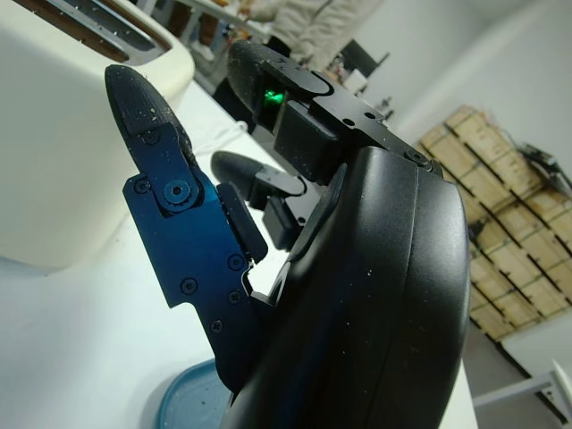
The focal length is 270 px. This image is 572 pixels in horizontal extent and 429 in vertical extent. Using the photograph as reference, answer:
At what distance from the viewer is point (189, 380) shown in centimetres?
20.8

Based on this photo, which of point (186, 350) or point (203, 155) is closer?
point (186, 350)

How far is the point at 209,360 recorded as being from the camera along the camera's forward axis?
22.2 cm

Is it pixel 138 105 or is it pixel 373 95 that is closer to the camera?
pixel 138 105

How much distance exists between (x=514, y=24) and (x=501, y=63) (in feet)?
0.930

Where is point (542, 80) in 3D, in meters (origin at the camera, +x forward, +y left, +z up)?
(1.999, -2.057, 0.997)

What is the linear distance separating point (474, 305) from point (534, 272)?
1.921 ft

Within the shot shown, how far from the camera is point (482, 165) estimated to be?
230.9cm

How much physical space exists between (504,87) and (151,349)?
294.8 centimetres

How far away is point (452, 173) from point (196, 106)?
8.588 feet

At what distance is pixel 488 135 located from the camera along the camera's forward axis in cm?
223.5

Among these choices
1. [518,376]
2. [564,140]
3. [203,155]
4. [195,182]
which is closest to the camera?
[195,182]

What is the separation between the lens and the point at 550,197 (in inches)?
82.62

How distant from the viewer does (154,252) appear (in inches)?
2.76

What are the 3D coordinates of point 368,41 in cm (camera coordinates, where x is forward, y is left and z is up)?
(270.6, -93.1, 170.5)

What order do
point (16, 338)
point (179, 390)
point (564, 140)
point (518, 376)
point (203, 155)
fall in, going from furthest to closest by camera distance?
point (518, 376)
point (564, 140)
point (203, 155)
point (179, 390)
point (16, 338)

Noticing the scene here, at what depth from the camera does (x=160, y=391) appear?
19.6 cm

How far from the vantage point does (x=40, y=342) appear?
0.556 ft

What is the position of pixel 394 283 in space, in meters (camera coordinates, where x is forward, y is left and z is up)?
(0.052, -0.023, -0.014)

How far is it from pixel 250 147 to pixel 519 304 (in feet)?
10.109

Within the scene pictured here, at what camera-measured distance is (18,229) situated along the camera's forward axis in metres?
0.161

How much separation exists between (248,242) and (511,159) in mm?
2919
